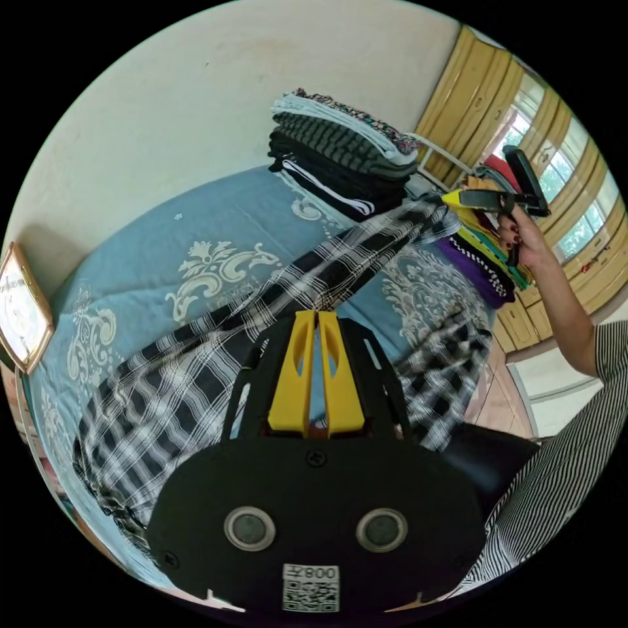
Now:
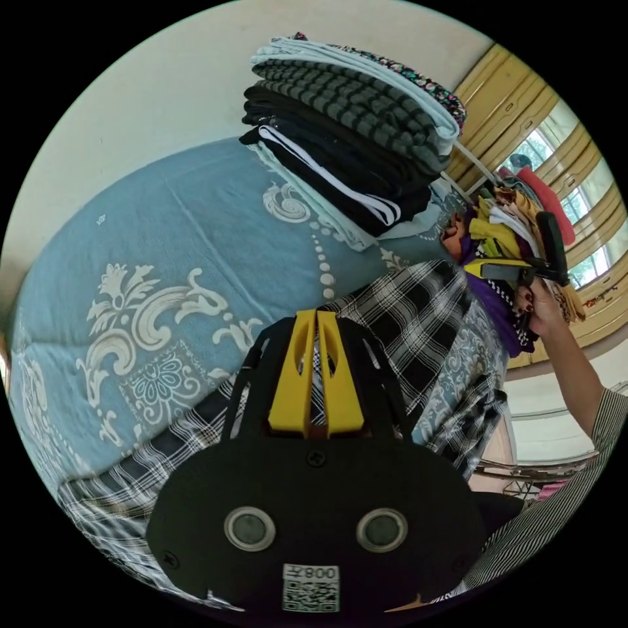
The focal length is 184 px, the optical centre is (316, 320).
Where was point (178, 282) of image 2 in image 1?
[249, 249]
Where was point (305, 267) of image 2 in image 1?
[321, 242]
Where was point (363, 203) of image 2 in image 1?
[351, 204]
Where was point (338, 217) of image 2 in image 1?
[337, 215]
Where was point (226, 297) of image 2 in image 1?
[277, 256]
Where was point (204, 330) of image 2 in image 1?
[266, 271]
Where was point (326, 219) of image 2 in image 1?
[330, 217]
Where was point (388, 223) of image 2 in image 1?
[366, 214]
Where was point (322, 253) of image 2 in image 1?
[330, 235]
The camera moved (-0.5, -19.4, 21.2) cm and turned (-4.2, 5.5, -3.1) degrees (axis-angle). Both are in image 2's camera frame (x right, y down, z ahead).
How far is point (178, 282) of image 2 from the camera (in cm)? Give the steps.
In image 1: (249, 249)
Lens distortion: too large to triangulate
Depth by eye ≈ 25.3 cm
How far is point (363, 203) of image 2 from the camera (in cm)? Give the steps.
In image 1: (351, 204)
Lens distortion: too large to triangulate
Depth by eye ≈ 31.1 cm
